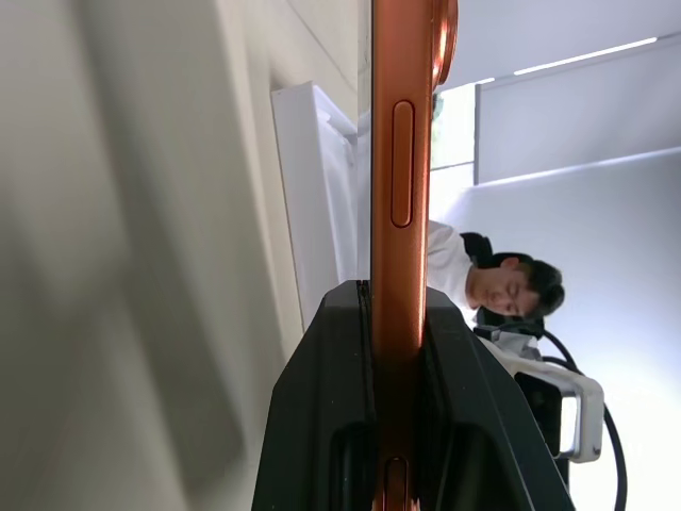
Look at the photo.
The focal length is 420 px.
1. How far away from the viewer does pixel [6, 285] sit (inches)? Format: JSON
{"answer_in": 2.9}
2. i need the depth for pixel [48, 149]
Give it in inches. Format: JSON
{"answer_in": 3.4}
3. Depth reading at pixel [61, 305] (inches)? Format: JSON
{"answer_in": 3.3}
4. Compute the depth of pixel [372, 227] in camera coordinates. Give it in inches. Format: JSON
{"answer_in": 2.6}
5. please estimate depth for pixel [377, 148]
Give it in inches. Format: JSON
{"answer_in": 2.6}
